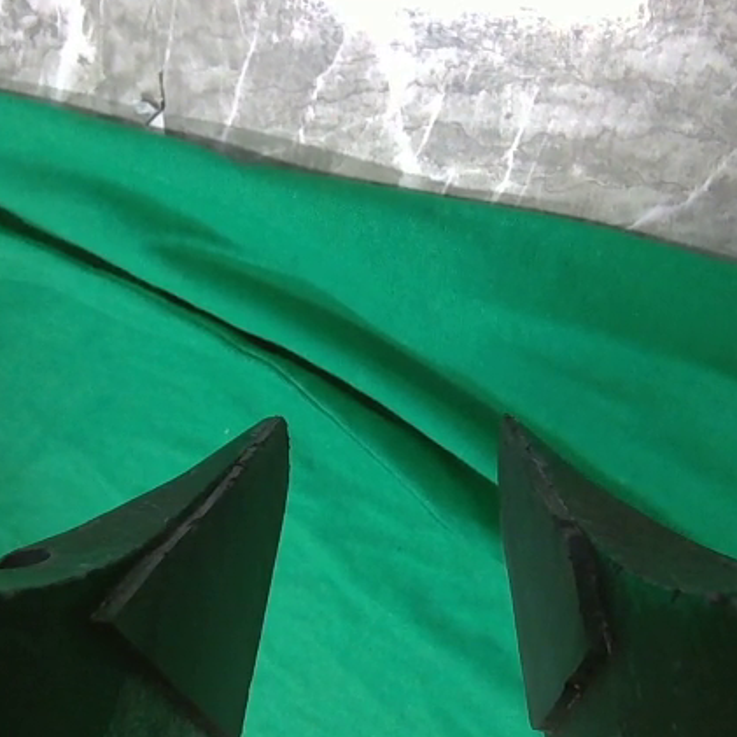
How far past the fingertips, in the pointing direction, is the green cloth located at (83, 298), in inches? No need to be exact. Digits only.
4
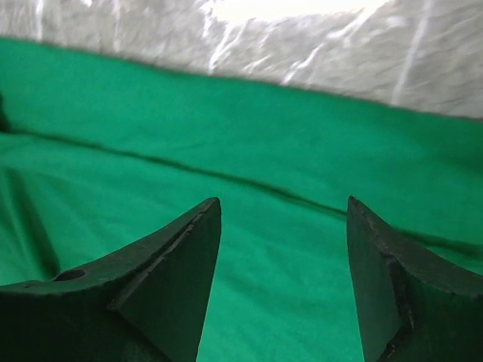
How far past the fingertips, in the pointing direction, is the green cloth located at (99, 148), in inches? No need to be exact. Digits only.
4
